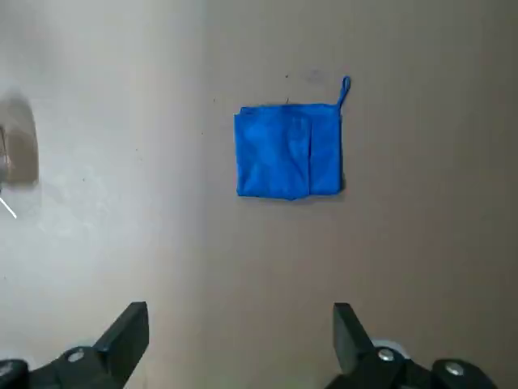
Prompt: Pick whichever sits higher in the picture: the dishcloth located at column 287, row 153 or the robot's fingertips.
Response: the dishcloth located at column 287, row 153

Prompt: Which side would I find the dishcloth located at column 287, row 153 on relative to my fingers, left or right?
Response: right

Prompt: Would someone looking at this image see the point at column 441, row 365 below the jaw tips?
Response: yes

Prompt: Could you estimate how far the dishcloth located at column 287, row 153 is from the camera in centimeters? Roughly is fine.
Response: 51

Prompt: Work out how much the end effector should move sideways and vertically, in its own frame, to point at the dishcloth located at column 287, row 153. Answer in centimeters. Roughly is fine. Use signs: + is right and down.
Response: (5, -8)

